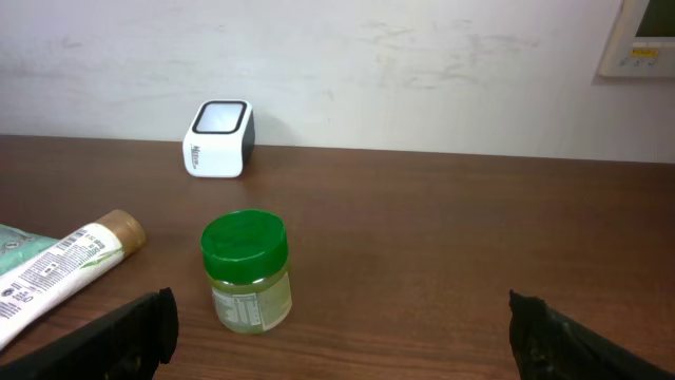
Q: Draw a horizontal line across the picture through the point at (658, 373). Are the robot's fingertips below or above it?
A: above
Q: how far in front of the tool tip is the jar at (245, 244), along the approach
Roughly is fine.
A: 14 centimeters
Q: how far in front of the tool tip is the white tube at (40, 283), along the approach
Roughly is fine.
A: 16 centimeters
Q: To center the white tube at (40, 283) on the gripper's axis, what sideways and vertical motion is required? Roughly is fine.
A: left 25 centimeters; down 12 centimeters
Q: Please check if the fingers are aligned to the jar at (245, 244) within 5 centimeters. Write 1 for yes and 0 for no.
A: 0
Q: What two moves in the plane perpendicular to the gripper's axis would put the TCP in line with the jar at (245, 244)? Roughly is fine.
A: left 7 centimeters; down 7 centimeters
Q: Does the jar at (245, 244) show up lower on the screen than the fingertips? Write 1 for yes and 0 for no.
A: 0
